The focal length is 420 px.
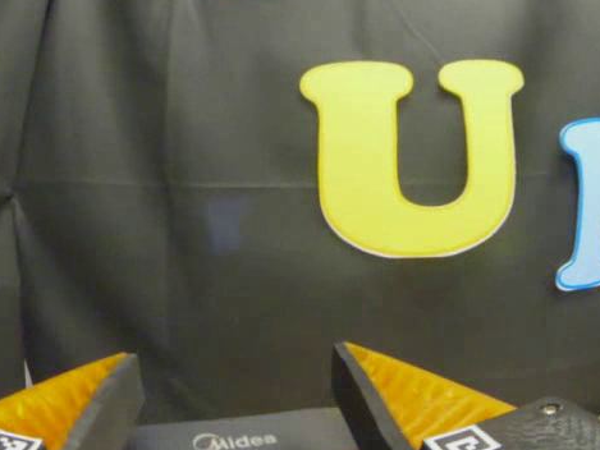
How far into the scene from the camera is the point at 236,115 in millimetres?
626

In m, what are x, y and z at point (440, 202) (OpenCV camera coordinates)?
(0.211, -0.030, 0.587)

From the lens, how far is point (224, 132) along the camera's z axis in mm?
629

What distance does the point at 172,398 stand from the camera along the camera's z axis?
68.6 cm

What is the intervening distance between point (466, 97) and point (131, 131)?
0.560 metres

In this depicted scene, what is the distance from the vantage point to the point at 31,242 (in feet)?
2.135

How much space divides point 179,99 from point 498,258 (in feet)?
1.969

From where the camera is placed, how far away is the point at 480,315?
59.9 centimetres

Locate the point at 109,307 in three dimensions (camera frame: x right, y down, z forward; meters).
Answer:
(-0.331, 0.182, 0.667)

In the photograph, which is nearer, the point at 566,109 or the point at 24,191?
the point at 566,109

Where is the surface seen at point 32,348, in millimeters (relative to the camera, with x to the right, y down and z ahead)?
(-515, 317, 668)

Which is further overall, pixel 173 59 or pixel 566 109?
pixel 173 59

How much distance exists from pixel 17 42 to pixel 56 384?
2.641 ft

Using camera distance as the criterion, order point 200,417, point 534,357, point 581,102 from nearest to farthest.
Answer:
point 581,102 → point 534,357 → point 200,417

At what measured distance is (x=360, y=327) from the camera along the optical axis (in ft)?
2.045

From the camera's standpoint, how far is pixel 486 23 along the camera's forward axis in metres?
0.547

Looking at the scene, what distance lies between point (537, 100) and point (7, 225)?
95.4 centimetres

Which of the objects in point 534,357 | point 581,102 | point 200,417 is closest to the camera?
point 581,102

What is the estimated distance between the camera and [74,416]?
10.0 cm

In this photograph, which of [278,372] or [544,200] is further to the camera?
[278,372]

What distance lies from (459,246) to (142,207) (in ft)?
1.679

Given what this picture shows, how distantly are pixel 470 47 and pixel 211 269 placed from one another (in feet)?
1.897

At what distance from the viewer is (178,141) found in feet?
2.097
